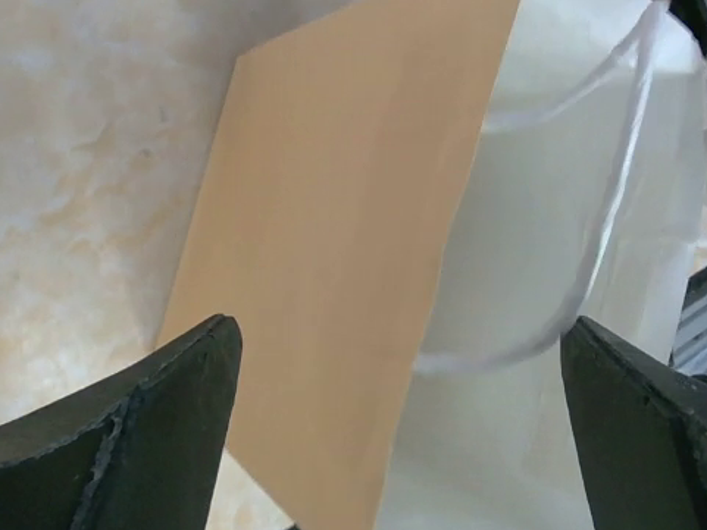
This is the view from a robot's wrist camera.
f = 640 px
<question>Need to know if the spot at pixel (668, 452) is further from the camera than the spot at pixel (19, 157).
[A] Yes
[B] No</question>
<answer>B</answer>
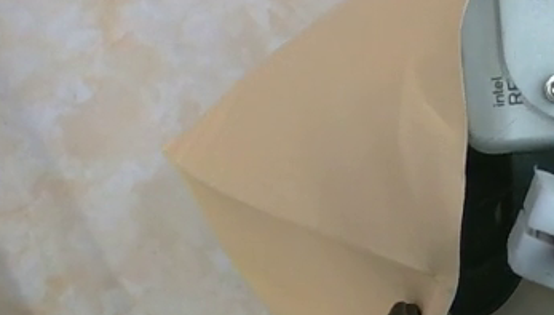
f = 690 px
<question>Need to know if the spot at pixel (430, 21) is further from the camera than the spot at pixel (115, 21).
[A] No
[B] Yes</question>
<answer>A</answer>
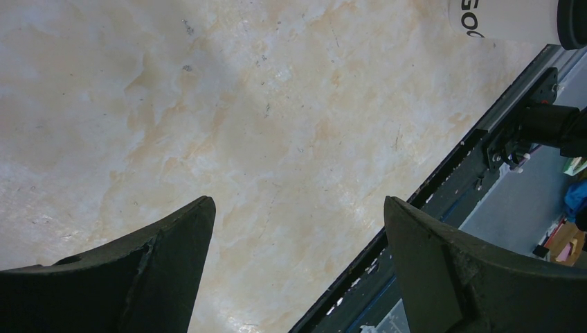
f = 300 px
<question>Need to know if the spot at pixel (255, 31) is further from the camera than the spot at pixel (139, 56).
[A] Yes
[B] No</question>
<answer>A</answer>
